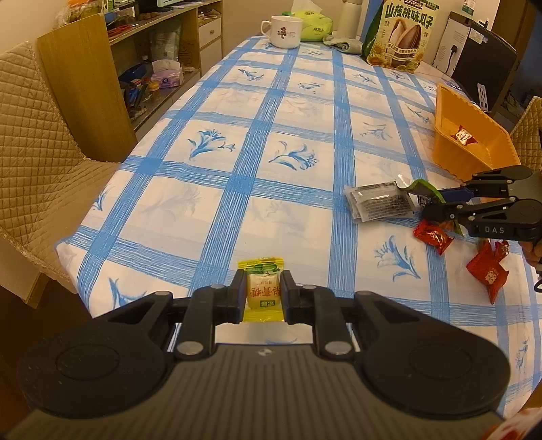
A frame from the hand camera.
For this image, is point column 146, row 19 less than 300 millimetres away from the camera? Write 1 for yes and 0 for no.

0

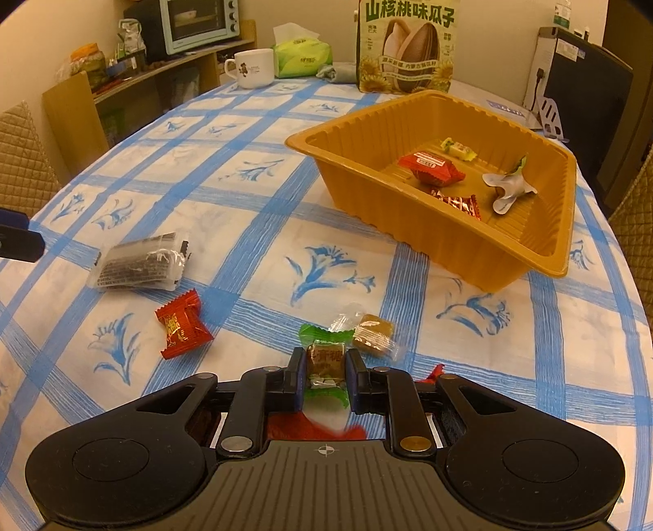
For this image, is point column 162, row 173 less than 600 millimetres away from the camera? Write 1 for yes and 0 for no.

1

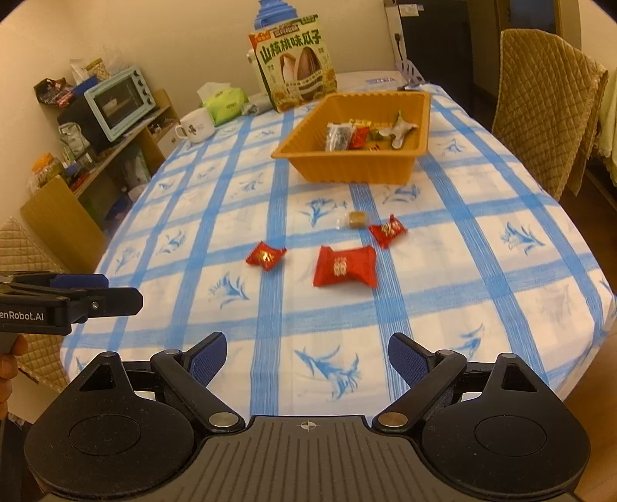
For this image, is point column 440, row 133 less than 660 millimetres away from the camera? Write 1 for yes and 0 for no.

1

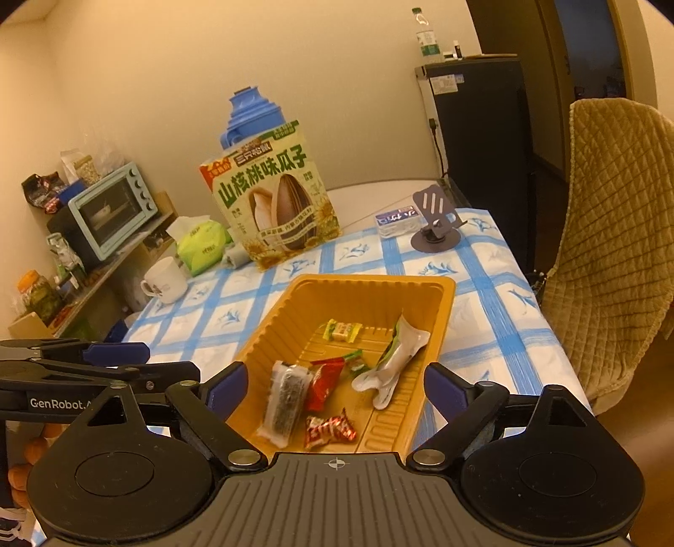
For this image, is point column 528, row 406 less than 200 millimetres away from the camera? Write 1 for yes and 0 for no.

1

